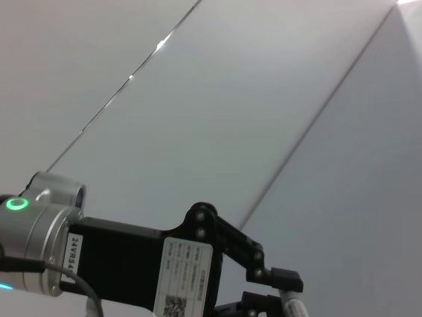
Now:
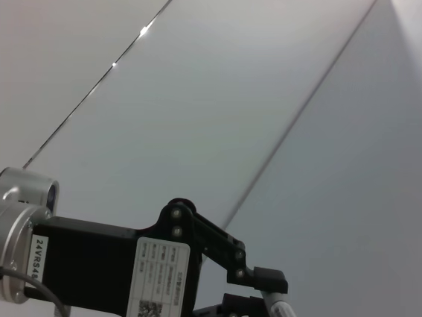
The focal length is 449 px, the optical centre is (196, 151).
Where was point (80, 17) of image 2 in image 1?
[101, 30]
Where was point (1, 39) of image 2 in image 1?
[25, 50]
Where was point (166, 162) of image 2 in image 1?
[179, 171]
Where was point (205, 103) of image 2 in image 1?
[218, 114]
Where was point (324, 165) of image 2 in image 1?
[334, 177]
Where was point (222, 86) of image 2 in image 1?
[235, 98]
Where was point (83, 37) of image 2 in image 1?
[103, 49]
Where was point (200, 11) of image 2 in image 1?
[215, 26]
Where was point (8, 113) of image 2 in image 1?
[30, 121]
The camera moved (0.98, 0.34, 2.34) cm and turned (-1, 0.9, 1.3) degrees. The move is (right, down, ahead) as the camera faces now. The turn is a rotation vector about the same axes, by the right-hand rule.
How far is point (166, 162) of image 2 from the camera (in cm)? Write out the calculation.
Match in image 1: (179, 171)
Lens distortion: small
With the camera's turn undone = (179, 171) rotated by (1, -0.9, -1.3) degrees = (172, 164)
Parallax in x = 172 - 166 = 6 px, too small to triangulate
Depth by eye: about 80.7 cm
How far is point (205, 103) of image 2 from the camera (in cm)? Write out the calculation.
Match in image 1: (218, 114)
Lens distortion: small
With the camera's turn undone = (218, 114) rotated by (1, -0.9, -1.3) degrees = (210, 106)
Parallax in x = 210 - 205 = 5 px, too small to triangulate
Depth by eye: about 83.6 cm
